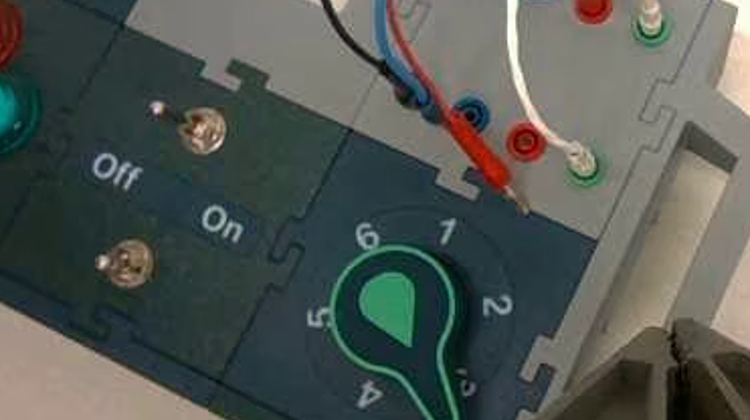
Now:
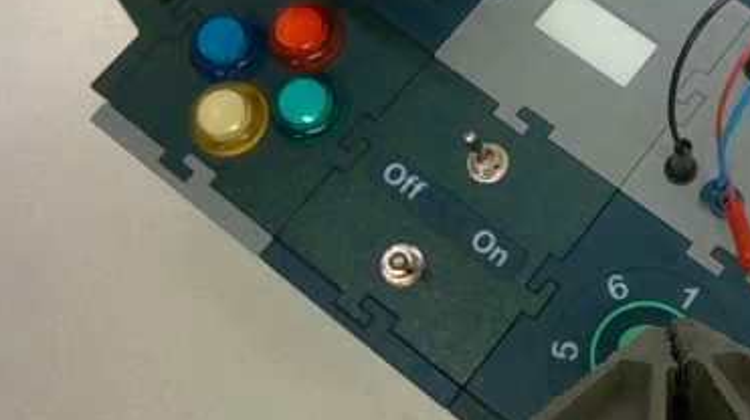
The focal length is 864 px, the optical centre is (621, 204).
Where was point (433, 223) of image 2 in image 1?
[155, 210]
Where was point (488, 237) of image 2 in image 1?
[218, 212]
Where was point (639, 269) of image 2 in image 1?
[388, 212]
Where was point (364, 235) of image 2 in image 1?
[84, 240]
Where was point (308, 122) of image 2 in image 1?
out of view
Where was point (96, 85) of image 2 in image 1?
out of view
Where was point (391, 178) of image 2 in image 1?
[101, 171]
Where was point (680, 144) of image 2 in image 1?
[379, 64]
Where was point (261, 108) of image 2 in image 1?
out of view
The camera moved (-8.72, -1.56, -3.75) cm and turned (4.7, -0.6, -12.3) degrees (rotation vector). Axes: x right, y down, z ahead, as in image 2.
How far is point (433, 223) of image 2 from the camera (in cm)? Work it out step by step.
Same point in image 1: (155, 210)
Lens distortion: small
Corrected for the turn = (155, 210) rotated by (-4.7, 0.6, 12.3) degrees = (169, 182)
Shift in x = 169 - 433 = -264 px
Pixels from centre = 169 - 621 = -452 px
Depth = (focal length * move right - pixels from centre * move ahead) / shift = (864 * (-8.72) - (-452) * (-3.75)) / (-264) = (-7534.08 - 1695) / (-264) = -9229.08 / (-264) = 35.0 cm
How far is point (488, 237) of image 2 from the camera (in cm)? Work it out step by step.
Same point in image 1: (218, 212)
Lens distortion: small
Corrected for the turn = (218, 212) rotated by (-4.7, 0.6, 12.3) degrees = (229, 197)
Shift in x = 229 - 488 = -259 px
Pixels from centre = 229 - 621 = -392 px
Depth = (focal length * move right - pixels from centre * move ahead) / shift = (864 * (-8.72) - (-392) * (-3.75)) / (-259) = (-7534.08 - 1470) / (-259) = -9004.08 / (-259) = 34.8 cm
